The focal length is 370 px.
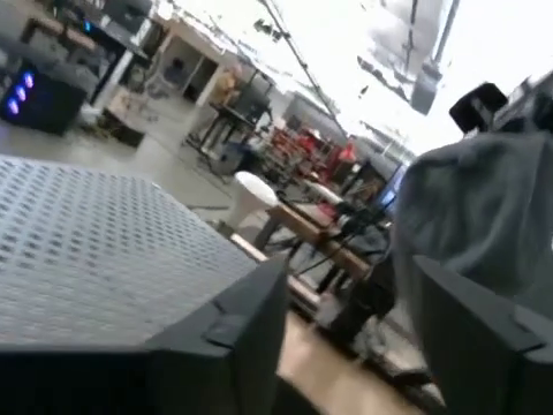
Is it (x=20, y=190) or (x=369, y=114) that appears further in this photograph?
(x=369, y=114)

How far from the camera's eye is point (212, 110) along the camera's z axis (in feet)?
18.319

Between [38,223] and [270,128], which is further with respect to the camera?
[270,128]

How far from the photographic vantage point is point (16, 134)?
303.7 centimetres

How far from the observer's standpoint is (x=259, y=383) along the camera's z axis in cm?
7.7

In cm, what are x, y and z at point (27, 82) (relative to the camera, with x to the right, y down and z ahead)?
(-196.6, -99.2, 315.5)

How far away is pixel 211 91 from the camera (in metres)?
5.500

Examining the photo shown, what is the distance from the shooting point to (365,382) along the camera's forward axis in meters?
0.645

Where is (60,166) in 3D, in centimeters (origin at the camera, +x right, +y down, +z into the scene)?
(-19.8, -3.8, 36.4)

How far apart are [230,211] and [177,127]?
4961mm

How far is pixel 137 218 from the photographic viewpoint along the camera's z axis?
364mm

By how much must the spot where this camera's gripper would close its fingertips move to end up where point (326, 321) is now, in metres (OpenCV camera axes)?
(0.080, 0.207, 0.631)

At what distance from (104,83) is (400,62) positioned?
3.661 meters

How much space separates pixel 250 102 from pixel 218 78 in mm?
552

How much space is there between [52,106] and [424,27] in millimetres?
4142

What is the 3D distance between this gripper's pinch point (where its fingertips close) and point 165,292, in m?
0.194

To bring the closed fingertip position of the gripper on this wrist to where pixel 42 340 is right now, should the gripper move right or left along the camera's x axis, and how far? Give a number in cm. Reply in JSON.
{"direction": "left", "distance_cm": 12.5}

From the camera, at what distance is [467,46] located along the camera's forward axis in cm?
417.1

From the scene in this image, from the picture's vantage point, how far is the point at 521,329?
59 millimetres

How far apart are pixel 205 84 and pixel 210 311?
18.680 ft

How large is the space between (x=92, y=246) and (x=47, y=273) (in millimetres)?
53

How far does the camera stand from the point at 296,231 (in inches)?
73.07

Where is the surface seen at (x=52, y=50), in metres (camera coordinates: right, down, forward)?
(-2.111, -1.492, 3.751)

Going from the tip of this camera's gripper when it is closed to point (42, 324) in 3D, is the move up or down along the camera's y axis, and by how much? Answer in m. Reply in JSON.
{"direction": "down", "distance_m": 0.035}

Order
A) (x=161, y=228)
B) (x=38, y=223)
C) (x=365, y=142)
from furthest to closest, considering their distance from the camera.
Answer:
(x=365, y=142) → (x=161, y=228) → (x=38, y=223)

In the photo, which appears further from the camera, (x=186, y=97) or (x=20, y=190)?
(x=186, y=97)

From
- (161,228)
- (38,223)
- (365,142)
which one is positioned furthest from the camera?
(365,142)
